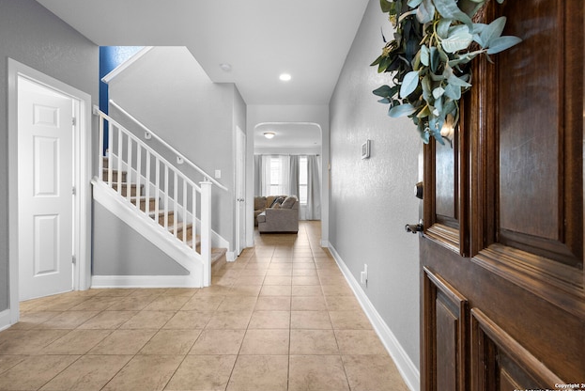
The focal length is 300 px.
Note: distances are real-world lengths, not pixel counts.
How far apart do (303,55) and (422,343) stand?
3091mm

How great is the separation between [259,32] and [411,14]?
2430mm

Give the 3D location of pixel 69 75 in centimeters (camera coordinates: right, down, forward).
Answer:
(-199, -107, 271)

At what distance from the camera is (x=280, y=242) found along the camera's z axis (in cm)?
595

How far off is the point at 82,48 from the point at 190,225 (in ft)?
7.23

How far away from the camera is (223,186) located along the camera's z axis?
4183mm

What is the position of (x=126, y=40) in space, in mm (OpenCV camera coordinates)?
(-1638, -1522, 2992)

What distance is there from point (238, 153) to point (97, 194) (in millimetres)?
2043

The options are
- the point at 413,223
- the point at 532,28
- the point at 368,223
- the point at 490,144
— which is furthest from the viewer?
the point at 368,223

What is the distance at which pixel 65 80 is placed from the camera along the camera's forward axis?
2.67 metres

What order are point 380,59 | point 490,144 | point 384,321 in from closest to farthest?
1. point 490,144
2. point 380,59
3. point 384,321

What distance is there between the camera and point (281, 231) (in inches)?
282

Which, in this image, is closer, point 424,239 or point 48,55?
point 424,239

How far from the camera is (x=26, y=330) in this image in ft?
6.97

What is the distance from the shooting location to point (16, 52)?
2.20 meters

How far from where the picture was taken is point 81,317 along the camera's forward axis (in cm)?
236

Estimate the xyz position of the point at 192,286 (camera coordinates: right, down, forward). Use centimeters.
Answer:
(-101, 92, 309)

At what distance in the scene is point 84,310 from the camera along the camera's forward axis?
249cm

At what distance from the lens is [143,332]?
2.11m

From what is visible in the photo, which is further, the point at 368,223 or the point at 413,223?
the point at 368,223

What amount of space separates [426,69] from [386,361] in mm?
1649

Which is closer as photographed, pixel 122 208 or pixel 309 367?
pixel 309 367

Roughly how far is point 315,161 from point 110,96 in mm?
7103
